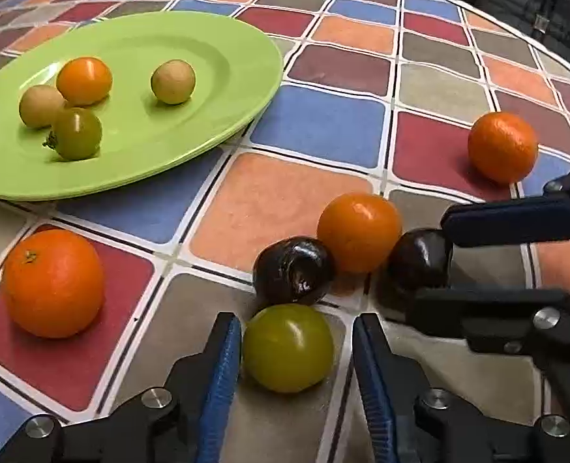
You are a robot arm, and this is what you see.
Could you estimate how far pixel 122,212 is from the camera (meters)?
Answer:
Roughly 0.173 meters
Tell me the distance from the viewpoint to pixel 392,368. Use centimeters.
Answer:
Roughly 9.4 centimeters
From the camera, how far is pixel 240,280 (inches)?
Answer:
Roughly 6.0 inches
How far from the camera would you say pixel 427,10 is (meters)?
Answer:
Roughly 0.394 meters
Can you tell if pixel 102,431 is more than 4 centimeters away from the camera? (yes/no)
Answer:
Yes
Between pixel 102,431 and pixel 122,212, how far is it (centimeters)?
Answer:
Roughly 11.8 centimeters
